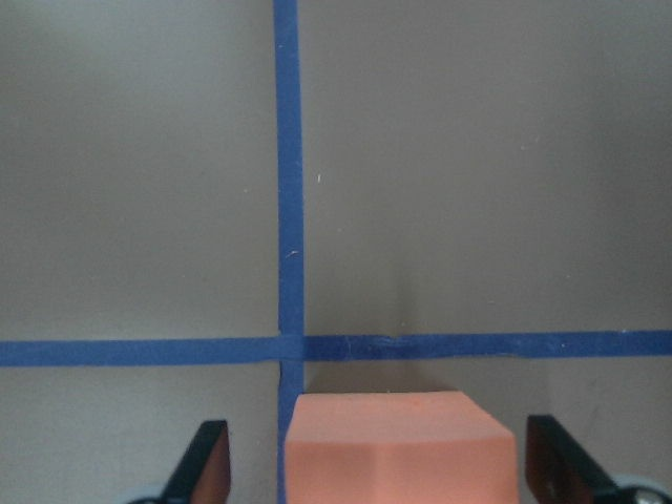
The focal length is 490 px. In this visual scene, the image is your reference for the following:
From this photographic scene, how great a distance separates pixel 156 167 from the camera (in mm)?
195

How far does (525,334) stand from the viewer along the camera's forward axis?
0.19 meters

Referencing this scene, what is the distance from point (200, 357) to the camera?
189mm

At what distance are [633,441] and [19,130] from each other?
0.27m

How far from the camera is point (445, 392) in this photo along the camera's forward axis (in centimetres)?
18.6

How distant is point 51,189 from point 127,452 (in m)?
0.11

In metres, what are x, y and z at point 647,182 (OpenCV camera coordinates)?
(0.123, -0.028, 0.193)

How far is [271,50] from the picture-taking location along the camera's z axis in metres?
0.20

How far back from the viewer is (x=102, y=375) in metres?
0.19

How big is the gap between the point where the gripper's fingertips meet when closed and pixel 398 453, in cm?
3.0

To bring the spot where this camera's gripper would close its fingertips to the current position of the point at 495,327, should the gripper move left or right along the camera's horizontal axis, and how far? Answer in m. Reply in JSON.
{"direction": "right", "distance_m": 0.049}

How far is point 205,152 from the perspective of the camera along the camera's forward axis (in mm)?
196

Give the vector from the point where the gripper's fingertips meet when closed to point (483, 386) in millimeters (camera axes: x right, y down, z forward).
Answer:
(44, -7, 26)

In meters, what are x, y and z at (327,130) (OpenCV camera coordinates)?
(-0.004, -0.049, 0.196)

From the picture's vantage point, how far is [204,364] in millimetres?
188

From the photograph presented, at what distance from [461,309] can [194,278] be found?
0.10m

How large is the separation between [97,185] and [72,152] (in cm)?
1.7

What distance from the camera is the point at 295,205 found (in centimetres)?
19.3

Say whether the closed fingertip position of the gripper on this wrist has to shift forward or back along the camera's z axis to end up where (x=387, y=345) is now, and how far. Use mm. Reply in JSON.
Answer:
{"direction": "forward", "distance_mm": 28}

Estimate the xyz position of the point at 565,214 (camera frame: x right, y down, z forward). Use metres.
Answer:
(0.090, -0.015, 0.192)

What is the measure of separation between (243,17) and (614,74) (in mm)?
153

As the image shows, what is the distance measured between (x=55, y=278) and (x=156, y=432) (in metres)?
0.07
